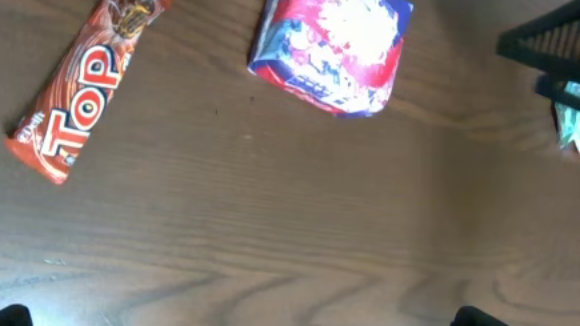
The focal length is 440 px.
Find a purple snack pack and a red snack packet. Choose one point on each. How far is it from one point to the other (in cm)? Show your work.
Purple snack pack: at (330, 43), depth ~ 36.2 cm
Red snack packet: at (47, 139), depth ~ 30.1 cm
Difference across the image ~ 22.6 cm
Depth difference = 36.2 - 30.1 = 6.1 cm
Distance = sqrt(difference across the image**2 + depth difference**2) = sqrt(22.6**2 + 6.1**2) = 23.4 cm
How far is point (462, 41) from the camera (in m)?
0.525
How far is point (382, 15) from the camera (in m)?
0.385
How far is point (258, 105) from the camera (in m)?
0.401
